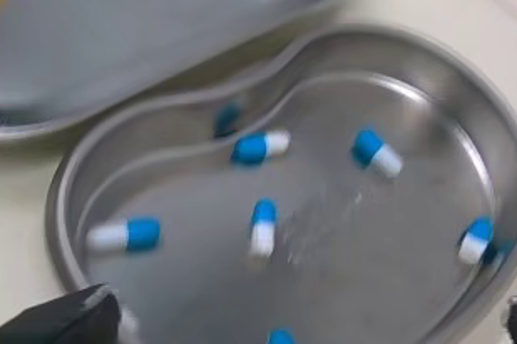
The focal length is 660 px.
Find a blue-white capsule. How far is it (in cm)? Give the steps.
Location: (372, 151)
Opposite edges: (356, 137), (397, 175)
Size in the image = sqrt((397 - 356)**2 + (175 - 137)**2) = 56 px
Real size ~ 2.1 cm
Depth = focal length * real size / size in the image = 660 * 2.1 / 56 = 24.8 cm
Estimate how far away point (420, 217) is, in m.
0.240
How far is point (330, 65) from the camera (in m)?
0.258
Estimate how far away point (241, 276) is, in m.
0.211
